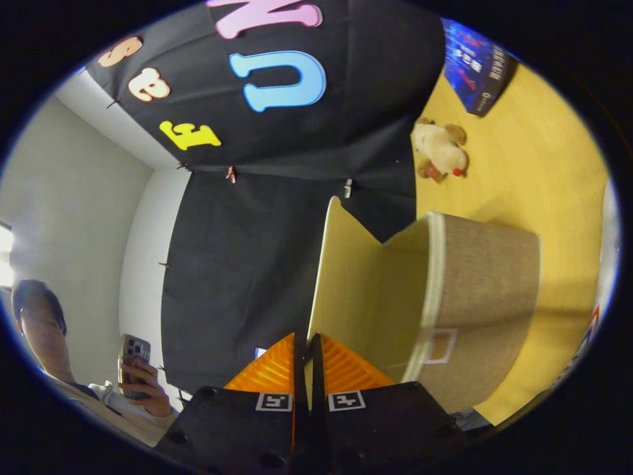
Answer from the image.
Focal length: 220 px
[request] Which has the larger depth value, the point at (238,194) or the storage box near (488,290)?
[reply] point at (238,194)
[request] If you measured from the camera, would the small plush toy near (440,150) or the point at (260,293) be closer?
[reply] small plush toy near (440,150)
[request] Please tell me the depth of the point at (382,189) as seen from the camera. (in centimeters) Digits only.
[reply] 108.5
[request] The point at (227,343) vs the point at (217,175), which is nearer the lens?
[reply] point at (227,343)
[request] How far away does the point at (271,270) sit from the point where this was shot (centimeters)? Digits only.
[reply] 110.2
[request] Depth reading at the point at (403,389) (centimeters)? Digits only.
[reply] 5.9
